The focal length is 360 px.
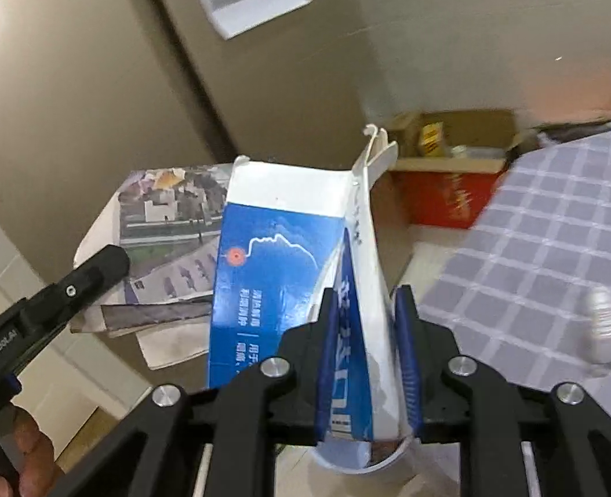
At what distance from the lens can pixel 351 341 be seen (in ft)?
0.38

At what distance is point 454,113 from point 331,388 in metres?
1.31

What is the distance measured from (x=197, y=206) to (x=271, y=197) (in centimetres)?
7.6

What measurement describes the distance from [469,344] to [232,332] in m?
0.18

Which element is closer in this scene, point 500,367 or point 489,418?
point 489,418

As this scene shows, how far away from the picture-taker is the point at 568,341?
0.19 metres

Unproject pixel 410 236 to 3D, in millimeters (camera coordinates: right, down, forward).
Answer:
(385, -42, 1274)

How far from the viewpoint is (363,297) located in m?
0.12

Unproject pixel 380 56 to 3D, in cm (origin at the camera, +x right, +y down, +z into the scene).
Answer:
(27.0, -72.9, 119.9)

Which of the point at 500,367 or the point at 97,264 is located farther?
the point at 500,367

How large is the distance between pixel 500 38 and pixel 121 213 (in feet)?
3.81

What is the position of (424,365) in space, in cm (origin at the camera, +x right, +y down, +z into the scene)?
(2.8, 3.0, 8.2)

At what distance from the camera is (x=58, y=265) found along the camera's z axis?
0.49m

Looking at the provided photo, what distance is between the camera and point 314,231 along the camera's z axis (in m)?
0.14

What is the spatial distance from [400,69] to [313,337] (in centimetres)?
133.9

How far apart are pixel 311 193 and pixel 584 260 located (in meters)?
0.23

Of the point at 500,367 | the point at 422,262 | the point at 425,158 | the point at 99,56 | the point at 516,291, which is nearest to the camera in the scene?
the point at 500,367

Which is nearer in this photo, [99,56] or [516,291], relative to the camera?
[516,291]

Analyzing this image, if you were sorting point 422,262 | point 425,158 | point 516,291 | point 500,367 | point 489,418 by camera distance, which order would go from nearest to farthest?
point 489,418 < point 500,367 < point 516,291 < point 425,158 < point 422,262

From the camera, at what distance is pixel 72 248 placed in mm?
504

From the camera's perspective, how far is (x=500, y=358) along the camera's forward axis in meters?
0.21

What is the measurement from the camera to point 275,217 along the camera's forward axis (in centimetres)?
14.5

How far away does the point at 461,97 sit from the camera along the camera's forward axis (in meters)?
1.11
